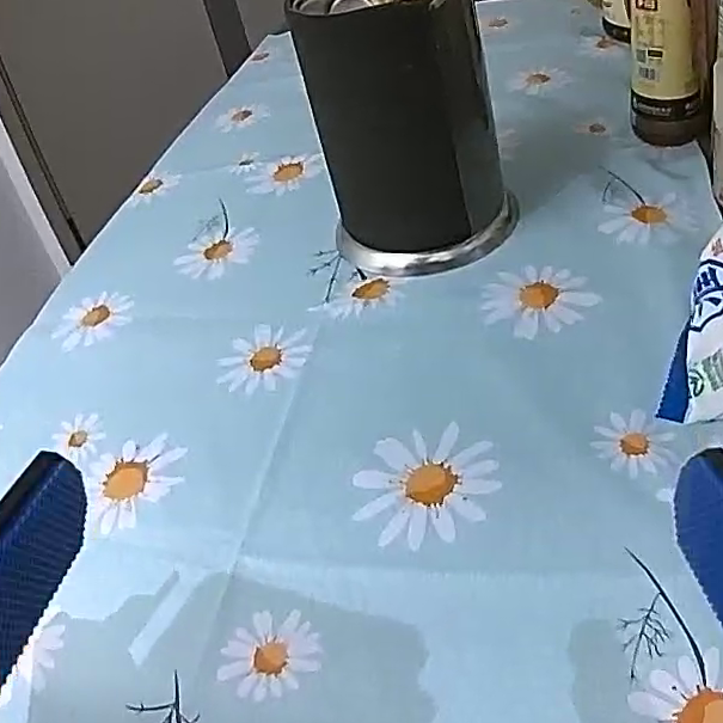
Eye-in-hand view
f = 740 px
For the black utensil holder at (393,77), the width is 10.1 cm.
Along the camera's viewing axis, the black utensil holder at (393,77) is 37.8 cm out.
